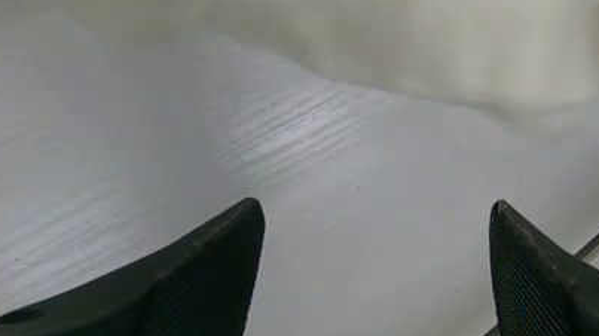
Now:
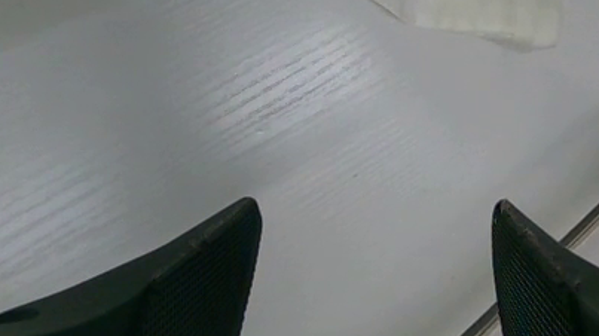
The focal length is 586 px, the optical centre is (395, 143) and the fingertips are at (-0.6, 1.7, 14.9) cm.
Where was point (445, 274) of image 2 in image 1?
[450, 287]
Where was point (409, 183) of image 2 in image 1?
[412, 197]
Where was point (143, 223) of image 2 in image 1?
[158, 223]
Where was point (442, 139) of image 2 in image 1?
[445, 155]
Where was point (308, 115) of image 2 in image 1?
[315, 127]
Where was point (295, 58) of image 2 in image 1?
[303, 75]
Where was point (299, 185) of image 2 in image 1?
[304, 194]
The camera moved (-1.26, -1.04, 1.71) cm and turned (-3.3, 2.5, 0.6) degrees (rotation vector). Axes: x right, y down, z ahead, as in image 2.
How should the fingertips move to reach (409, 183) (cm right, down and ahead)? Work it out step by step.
Match in image 1: (412, 197)
Lens distortion: small
Corrected for the turn = (412, 197) rotated by (3.3, -2.5, -0.6) degrees = (387, 163)
Shift in x = 387 - 409 = -22 px
Pixels from centre = 387 - 395 = -8 px
Depth = (focal length × move right - pixels from centre × move ahead) / shift = (586 × (-1.26) - (-8) × 1.71) / (-22) = (-738.36 - (-13.68)) / (-22) = -724.68 / (-22) = 32.9 cm
Right of the camera = (x - centre x) × depth / focal length = (409 - 395) × 32.9 / 586 = 0.8 cm
Down from the camera = (y - centre y) × depth / focal length = (183 - 143) × 32.9 / 586 = 2.2 cm
Offset = (right, down, depth) - fingertips = (0.8, 2.2, 32.9) - (-0.6, 1.7, 14.9) = (1.4, 0.5, 18.0) cm
Between the fingers? no
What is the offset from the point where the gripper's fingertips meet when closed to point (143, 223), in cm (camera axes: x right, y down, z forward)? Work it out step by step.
Match in image 1: (158, 223)
Lens distortion: small
Corrected for the turn = (158, 223) rotated by (3.3, -2.5, -0.6) degrees = (130, 193)
Shift in y = 193 - 223 = -30 px
Pixels from centre = 193 - 143 = 50 px
Depth = (focal length × move down - pixels from centre × move ahead) / shift = (586 × (-1.04) - 50 × 1.71) / (-30) = (-609.44 - 85.5) / (-30) = -694.94 / (-30) = 23.2 cm
Right of the camera = (x - centre x) × depth / focal length = (143 - 395) × 23.2 / 586 = -10.0 cm
Down from the camera = (y - centre y) × depth / focal length = (223 - 143) × 23.2 / 586 = 3.2 cm
Offset = (right, down, depth) - fingertips = (-10.0, 3.2, 23.2) - (-0.6, 1.7, 14.9) = (-9.4, 1.5, 8.3) cm
Between the fingers? no
